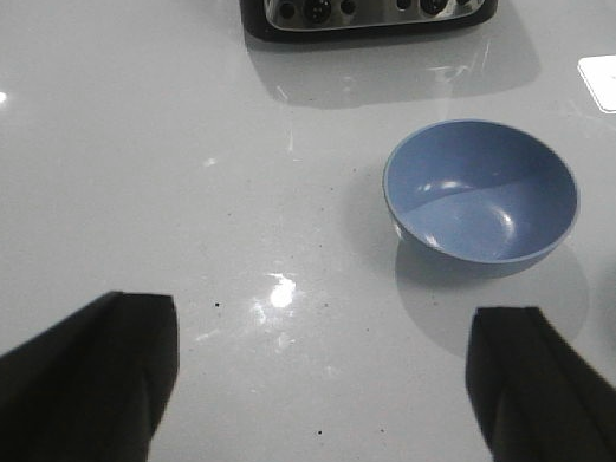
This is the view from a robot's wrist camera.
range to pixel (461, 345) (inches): 15
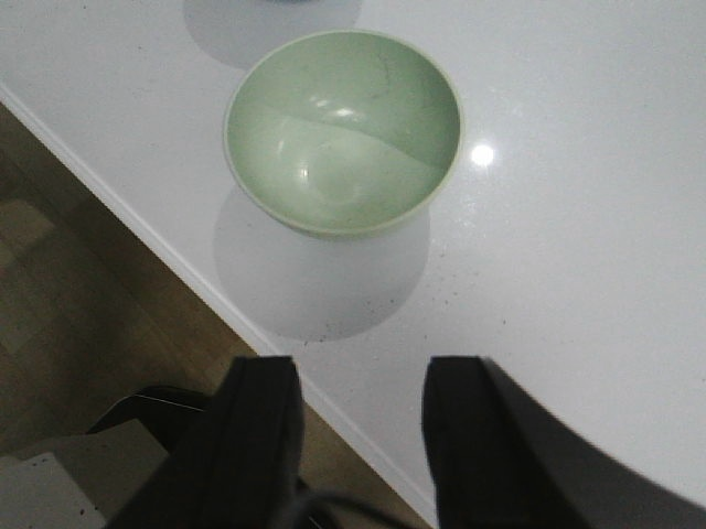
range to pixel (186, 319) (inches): 46
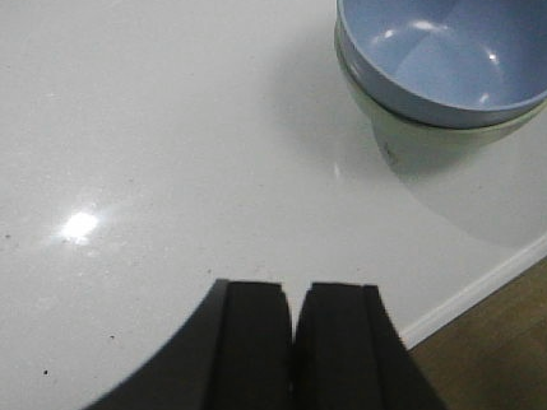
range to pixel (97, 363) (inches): 13
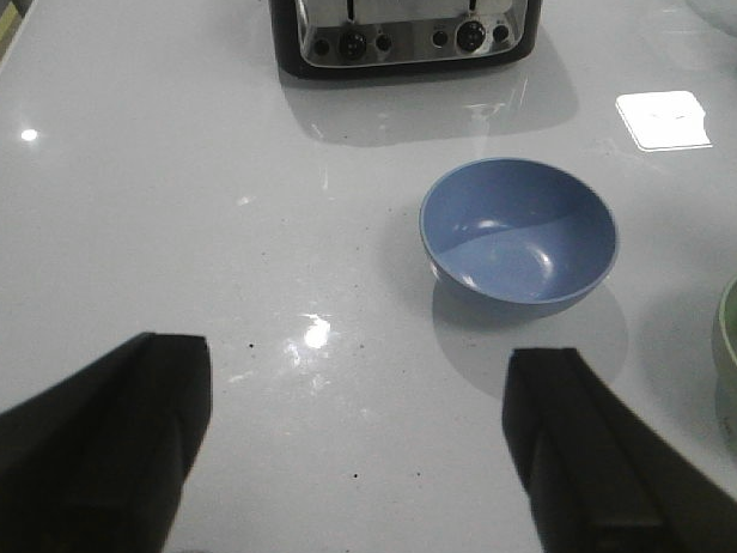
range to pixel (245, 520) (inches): 14
